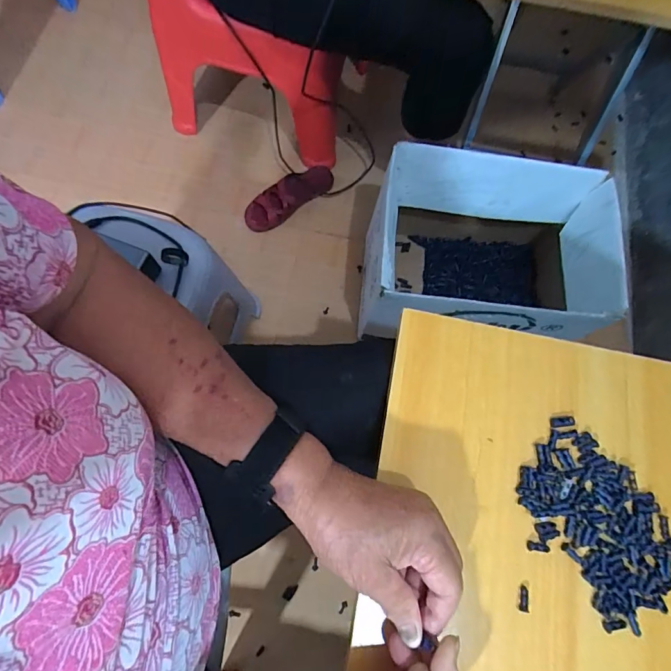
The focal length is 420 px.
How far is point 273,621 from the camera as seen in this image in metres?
0.723

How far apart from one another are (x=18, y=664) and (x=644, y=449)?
430 mm

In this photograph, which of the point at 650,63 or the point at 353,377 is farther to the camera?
the point at 650,63

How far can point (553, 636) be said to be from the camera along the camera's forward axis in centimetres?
30.8

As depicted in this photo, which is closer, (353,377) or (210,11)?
(353,377)

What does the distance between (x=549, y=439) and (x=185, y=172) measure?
96.8 centimetres

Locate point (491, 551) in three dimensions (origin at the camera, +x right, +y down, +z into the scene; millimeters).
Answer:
(120, 166, 324)

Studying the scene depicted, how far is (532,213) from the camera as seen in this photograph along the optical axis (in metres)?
0.820

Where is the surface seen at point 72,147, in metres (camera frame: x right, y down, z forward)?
(-0.634, -0.453, 1.011)

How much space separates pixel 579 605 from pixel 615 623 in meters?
0.027

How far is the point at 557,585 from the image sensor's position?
1.042 ft

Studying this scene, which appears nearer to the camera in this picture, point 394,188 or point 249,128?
point 394,188

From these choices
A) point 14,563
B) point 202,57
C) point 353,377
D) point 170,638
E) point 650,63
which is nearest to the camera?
point 14,563

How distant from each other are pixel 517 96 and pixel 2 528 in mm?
1398

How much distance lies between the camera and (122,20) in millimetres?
1056

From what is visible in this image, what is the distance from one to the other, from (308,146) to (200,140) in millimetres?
266

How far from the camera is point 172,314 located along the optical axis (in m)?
0.268

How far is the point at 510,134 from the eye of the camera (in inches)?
46.53

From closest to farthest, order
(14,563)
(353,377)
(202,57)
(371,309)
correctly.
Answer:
(14,563), (353,377), (371,309), (202,57)

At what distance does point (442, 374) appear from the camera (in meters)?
0.366

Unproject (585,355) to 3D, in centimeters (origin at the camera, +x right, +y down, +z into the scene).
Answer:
(22.4, 1.8, 37.7)

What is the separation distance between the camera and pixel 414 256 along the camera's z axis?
962 millimetres

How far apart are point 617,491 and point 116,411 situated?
1.225 feet
